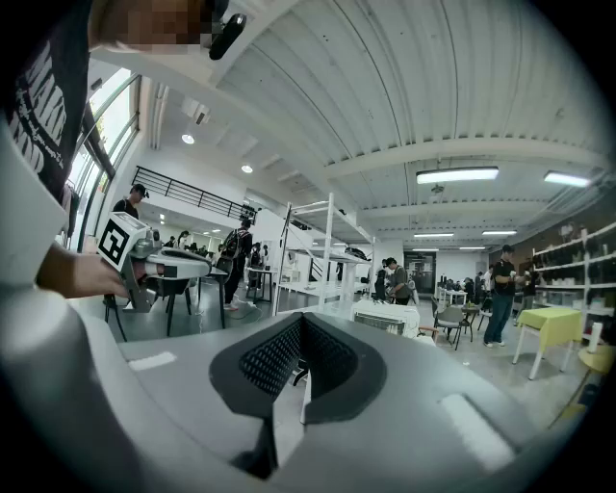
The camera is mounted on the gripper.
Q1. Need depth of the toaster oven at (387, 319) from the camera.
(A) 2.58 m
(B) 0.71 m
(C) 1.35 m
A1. (B)

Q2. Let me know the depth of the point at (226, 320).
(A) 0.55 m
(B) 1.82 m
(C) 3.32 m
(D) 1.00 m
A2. (B)

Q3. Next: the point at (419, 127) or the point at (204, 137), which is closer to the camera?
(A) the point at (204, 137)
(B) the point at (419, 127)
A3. (B)

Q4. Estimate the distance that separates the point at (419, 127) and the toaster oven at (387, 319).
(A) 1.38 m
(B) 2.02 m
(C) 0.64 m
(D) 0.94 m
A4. (B)

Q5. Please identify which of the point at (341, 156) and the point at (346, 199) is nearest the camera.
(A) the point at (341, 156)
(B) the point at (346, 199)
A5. (A)

